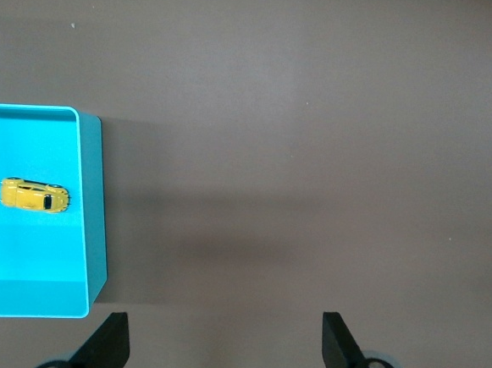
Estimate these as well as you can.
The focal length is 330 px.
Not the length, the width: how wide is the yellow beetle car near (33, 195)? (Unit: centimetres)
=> roughly 4.8 centimetres
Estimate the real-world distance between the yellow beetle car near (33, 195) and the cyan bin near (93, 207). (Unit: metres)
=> It's about 0.100 metres.
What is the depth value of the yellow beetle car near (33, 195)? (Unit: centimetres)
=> It's roughly 52.1 centimetres from the lens.
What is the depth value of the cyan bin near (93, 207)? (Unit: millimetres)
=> It's 520 millimetres away.
